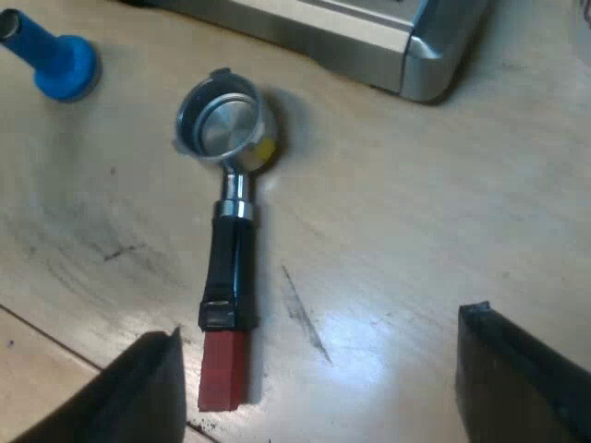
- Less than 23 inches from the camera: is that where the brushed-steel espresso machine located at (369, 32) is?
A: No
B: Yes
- B
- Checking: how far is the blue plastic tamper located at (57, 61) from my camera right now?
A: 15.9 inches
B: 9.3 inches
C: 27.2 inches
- A
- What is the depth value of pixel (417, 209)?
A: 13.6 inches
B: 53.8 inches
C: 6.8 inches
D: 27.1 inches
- A
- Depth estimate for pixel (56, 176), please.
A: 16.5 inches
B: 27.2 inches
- A
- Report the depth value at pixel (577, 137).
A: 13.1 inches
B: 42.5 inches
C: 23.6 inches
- A
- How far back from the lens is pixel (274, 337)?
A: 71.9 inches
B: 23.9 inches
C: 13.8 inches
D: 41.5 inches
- C
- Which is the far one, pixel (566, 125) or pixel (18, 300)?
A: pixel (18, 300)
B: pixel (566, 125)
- A
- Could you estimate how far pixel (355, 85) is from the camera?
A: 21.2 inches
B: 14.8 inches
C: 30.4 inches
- B
